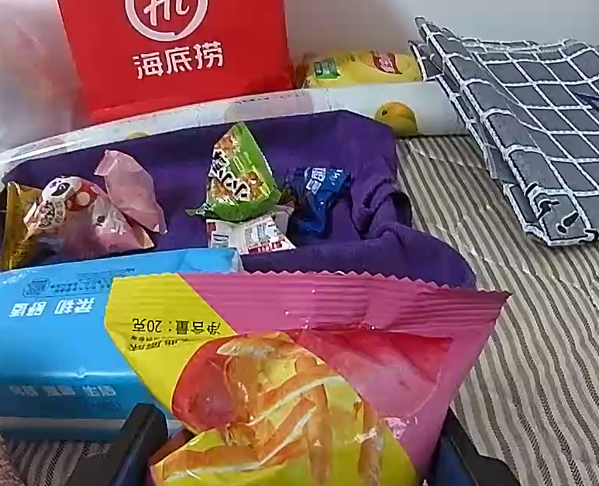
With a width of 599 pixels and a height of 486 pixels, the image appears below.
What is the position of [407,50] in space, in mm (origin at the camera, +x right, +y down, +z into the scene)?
(138, -249, 567)

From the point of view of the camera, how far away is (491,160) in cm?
35.5

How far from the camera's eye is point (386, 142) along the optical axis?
15.62 inches

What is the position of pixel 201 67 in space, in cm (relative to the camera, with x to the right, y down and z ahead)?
(-9.8, -17.9, 45.4)

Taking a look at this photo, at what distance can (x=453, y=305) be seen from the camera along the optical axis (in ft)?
0.368

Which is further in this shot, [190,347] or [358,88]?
[358,88]

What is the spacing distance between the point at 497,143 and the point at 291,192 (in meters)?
0.163

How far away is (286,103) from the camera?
43.4 centimetres

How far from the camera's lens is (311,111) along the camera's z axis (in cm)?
42.9

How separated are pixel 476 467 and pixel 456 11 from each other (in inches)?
23.40

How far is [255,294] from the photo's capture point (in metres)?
0.111

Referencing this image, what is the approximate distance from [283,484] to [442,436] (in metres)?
0.037

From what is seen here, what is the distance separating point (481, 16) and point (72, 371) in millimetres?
602

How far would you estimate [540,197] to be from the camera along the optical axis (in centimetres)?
29.9

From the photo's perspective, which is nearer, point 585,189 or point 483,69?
point 585,189

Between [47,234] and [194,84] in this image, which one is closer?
[47,234]

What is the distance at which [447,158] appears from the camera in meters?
0.422

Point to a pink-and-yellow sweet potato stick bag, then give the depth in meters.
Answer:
[301,411], 0.090 meters
